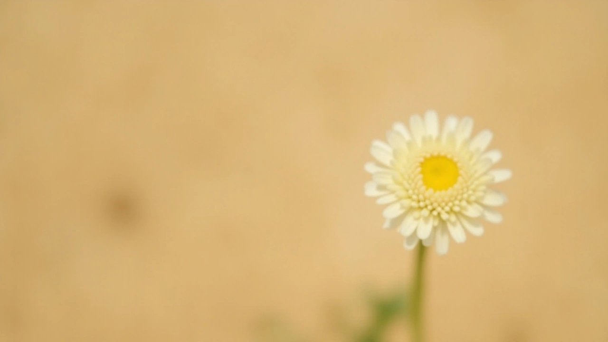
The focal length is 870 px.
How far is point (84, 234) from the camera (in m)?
0.344
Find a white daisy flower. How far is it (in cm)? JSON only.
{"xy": [436, 180], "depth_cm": 24.5}
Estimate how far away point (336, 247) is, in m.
0.340
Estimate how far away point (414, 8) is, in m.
0.371
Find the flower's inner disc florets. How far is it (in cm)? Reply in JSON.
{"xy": [439, 172], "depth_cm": 24.7}
